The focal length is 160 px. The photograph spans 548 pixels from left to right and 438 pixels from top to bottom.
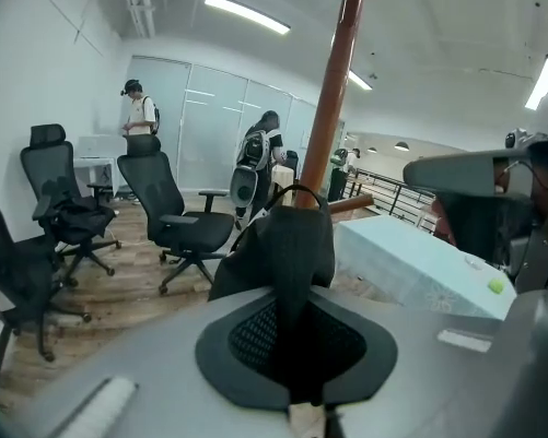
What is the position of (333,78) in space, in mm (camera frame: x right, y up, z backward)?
(71, 178, -158)

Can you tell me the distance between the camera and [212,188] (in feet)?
10.692

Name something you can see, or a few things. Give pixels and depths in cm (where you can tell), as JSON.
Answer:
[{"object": "cap", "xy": [283, 244]}, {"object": "coat rack", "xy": [341, 71], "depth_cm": 15.1}]

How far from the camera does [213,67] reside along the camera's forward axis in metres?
2.148

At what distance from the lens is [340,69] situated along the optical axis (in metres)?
0.150

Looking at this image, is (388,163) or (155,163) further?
(388,163)

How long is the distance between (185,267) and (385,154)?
5814 millimetres

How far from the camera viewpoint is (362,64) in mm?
2494

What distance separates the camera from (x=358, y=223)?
1.018 metres

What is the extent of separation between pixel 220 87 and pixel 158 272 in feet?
9.876

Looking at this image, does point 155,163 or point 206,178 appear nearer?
point 155,163

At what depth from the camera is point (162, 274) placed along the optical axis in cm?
123.0

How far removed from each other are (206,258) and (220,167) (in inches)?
89.76

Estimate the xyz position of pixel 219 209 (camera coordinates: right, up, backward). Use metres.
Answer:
(-0.899, 0.155, -2.667)

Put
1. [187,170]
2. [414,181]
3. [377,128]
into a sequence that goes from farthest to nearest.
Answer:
[377,128] → [187,170] → [414,181]

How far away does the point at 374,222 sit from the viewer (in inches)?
42.54

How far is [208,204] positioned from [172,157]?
1.985 meters

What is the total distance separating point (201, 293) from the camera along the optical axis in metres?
1.172
